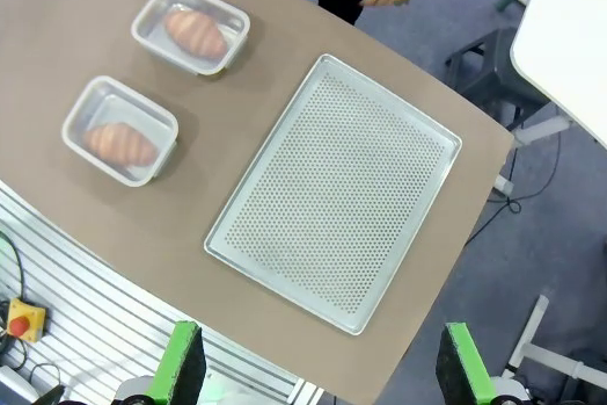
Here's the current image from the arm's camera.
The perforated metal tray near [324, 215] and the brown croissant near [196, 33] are 40.9 cm apart.
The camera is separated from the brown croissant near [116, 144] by 63.0 cm.
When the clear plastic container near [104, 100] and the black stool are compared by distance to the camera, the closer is the clear plastic container.
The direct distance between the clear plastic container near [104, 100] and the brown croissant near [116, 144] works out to 10.4 cm.
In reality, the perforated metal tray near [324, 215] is 30.6 cm wide.
